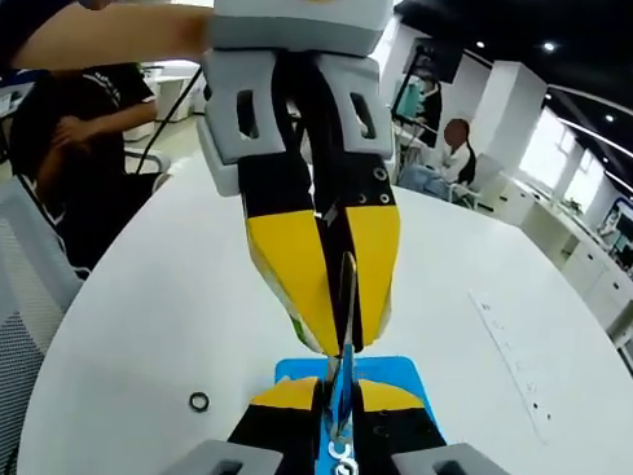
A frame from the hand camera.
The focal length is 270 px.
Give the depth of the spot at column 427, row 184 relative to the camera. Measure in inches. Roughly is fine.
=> 80 in.
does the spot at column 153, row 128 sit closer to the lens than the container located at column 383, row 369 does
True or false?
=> False.
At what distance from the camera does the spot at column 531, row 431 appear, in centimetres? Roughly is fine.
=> 20 cm.
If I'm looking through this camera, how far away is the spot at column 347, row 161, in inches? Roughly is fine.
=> 4 in.
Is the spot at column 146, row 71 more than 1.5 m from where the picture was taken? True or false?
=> True.
